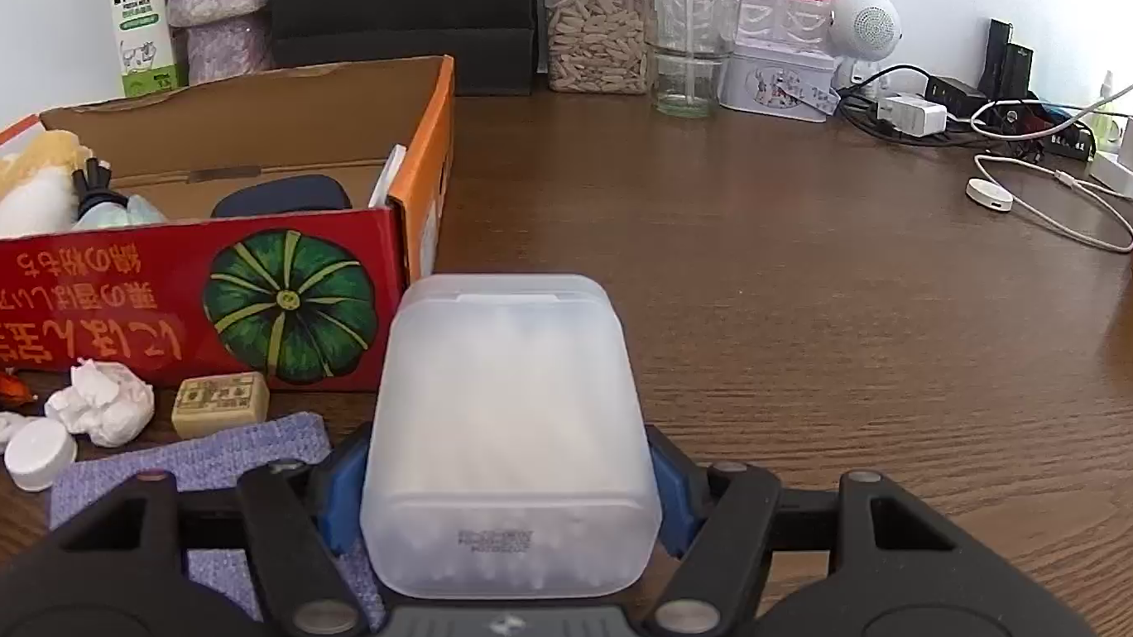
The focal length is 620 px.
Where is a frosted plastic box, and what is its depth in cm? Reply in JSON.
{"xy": [510, 479], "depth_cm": 10.2}
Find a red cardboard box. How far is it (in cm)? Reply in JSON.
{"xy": [294, 295], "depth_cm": 18.4}
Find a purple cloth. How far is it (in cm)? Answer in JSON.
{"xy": [216, 460], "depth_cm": 16.4}
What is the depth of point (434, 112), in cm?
24.6
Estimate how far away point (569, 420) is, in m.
0.112
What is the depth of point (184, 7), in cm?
51.6
